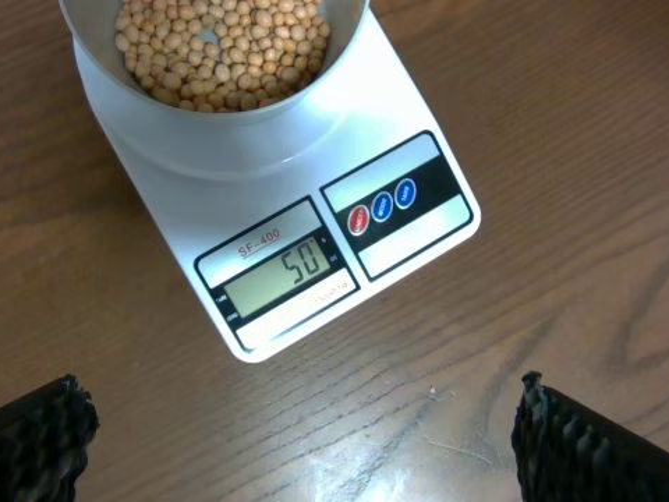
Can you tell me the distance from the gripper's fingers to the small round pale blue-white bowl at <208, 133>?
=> 0.14 m
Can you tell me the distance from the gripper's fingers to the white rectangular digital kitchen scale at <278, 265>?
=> 0.14 m
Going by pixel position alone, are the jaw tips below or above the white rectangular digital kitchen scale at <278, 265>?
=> below
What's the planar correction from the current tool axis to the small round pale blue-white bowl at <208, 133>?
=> left by 0.04 m, then up by 0.03 m
